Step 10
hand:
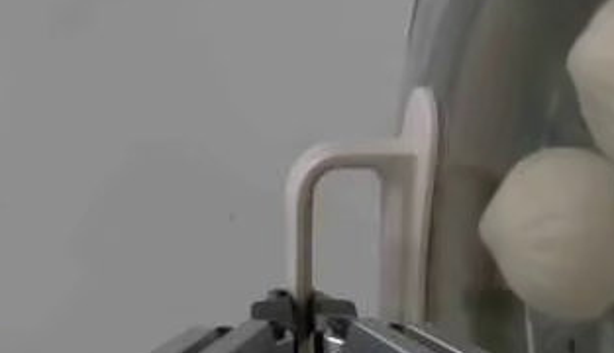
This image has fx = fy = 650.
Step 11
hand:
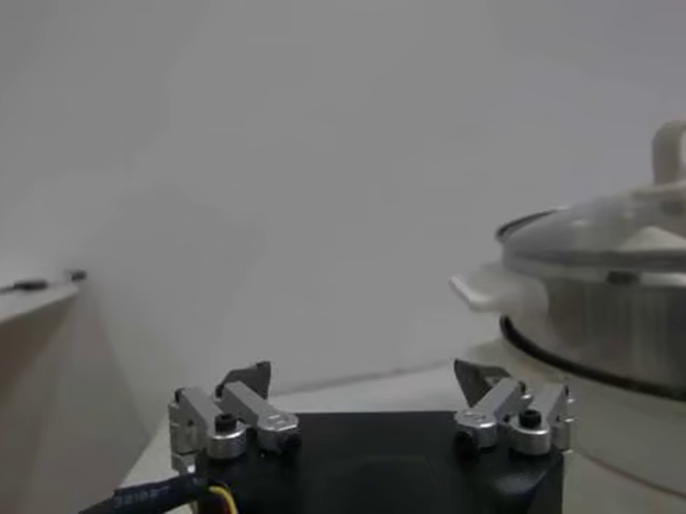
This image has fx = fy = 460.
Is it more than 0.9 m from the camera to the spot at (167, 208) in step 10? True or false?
false
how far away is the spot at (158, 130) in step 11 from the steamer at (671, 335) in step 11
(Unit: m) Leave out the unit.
0.600
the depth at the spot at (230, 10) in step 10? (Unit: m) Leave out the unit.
0.520
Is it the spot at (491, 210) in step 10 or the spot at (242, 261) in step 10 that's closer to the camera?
spot at (491, 210) in step 10
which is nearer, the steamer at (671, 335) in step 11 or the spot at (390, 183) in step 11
steamer at (671, 335) in step 11
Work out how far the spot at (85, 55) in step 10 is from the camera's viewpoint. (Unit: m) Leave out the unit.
0.519
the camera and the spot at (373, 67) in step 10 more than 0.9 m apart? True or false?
false
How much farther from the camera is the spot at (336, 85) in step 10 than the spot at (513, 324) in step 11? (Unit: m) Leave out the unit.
0.215
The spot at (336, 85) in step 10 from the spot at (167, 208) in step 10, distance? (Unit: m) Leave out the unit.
0.178
